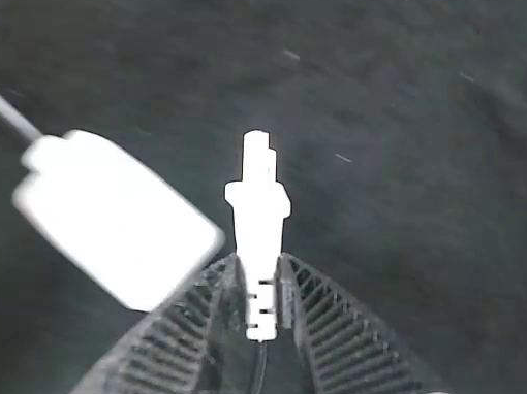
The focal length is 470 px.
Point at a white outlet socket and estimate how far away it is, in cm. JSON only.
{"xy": [113, 217], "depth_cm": 13.0}
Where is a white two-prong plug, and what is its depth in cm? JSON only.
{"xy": [256, 205], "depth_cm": 11.1}
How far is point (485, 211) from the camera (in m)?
0.157
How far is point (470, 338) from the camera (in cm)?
15.6
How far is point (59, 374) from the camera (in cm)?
14.6
